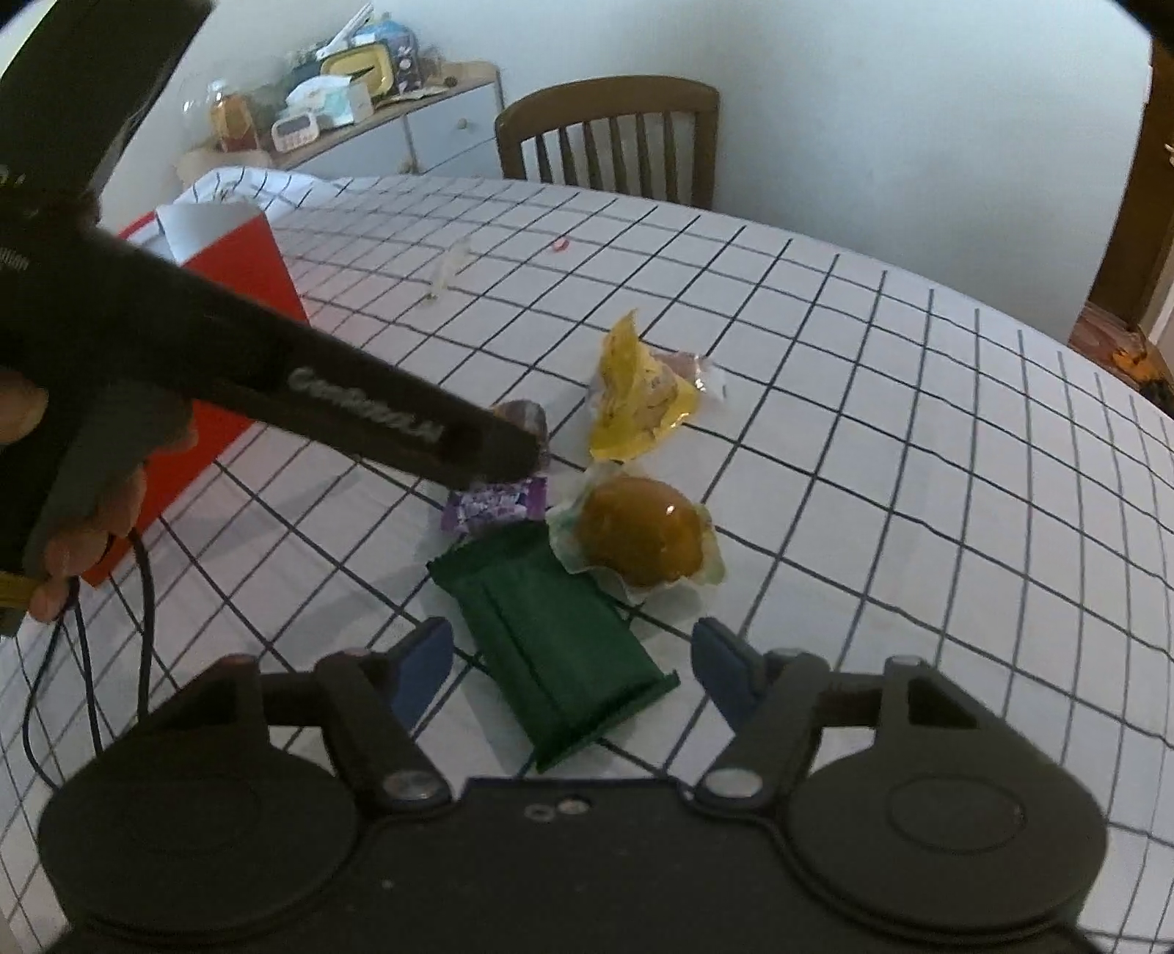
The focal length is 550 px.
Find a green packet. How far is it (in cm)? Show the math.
Pixel: (569, 664)
Opposite edges: (488, 666), (607, 599)
Span in pixels = √((607 − 488)² + (666 − 599)²) = 137 px
Actual span ≈ 4.7 cm
Distance from the camera = focal length × actual span / span in pixels = 550 × 4.7 / 137 = 18.9 cm
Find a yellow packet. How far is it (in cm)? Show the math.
Pixel: (646, 398)
Opposite edges: (599, 367), (660, 442)
Span in pixels = √((660 − 599)² + (442 − 367)²) = 97 px
Actual span ≈ 4.3 cm
Distance from the camera = focal length × actual span / span in pixels = 550 × 4.3 / 97 = 24.4 cm
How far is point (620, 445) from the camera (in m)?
0.234
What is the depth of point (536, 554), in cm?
20.0
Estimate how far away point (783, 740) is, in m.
0.066
